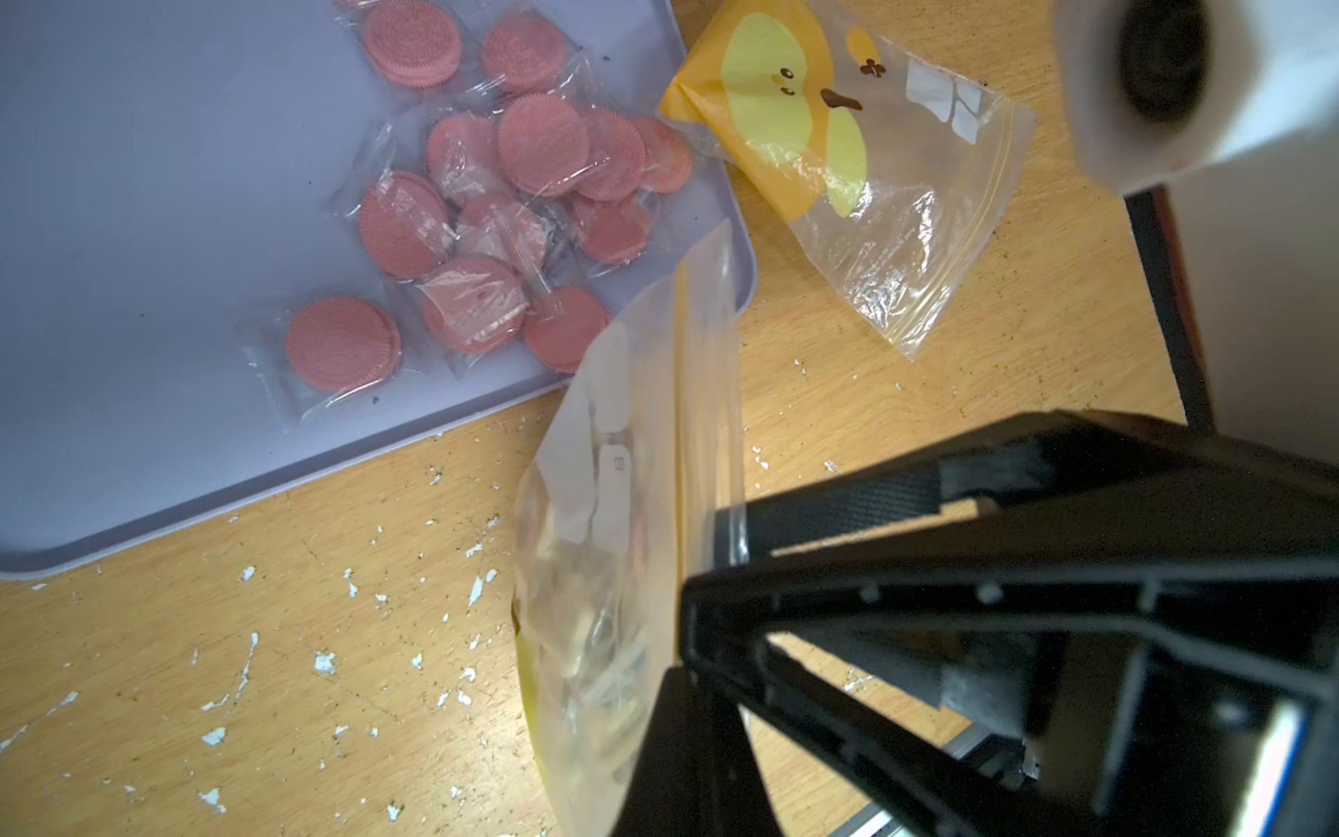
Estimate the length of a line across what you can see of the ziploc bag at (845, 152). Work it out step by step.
Real size ≈ 19.8 cm
Edge pixels: (691, 52), (985, 244)
Apparent size = √((985 - 691)² + (244 - 52)²) = 351 px
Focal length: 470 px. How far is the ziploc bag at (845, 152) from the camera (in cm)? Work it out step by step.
Depth = focal length × real size / apparent size = 470 × 19.8 / 351 = 26.5 cm
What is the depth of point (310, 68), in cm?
22.7
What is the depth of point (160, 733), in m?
0.21
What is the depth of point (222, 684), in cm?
21.9
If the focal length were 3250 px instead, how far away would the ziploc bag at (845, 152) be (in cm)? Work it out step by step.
Depth = focal length × real size / apparent size = 3250 × 19.8 / 351 = 183.3 cm
